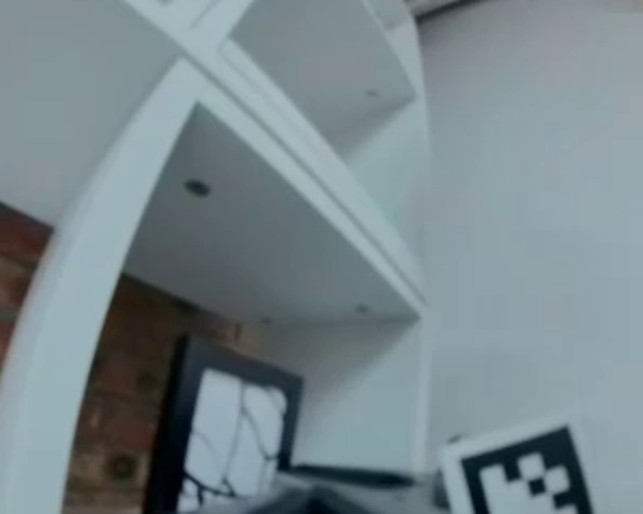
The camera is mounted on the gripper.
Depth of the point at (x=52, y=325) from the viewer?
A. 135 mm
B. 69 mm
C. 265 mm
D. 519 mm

B

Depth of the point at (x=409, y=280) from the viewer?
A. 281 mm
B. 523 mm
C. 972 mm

A

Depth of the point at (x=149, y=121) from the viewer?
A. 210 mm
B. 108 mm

B

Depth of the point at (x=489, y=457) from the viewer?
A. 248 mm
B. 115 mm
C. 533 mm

B

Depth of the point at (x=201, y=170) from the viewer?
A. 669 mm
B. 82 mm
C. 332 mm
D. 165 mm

D

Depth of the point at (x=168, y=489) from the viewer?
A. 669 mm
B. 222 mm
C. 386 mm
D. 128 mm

D

